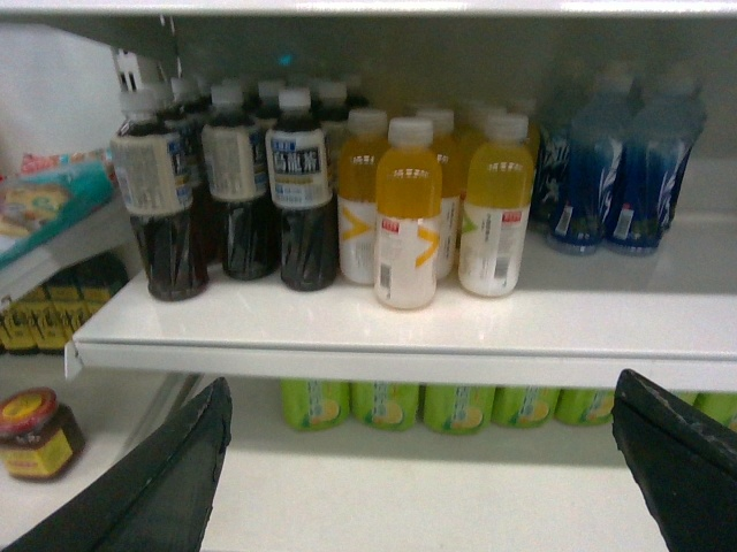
### What depth would a depth sensor at the camera report for point (468,531)? Give it in mm.
536 mm

### depth from camera for point (40,484)
Give it in mm.
583 mm

### Between point (473,242) and point (65,319), which is nearer the lens?
point (473,242)

### Could you estimate how far point (603,258) is from the camera? Give it in mm.
590 mm

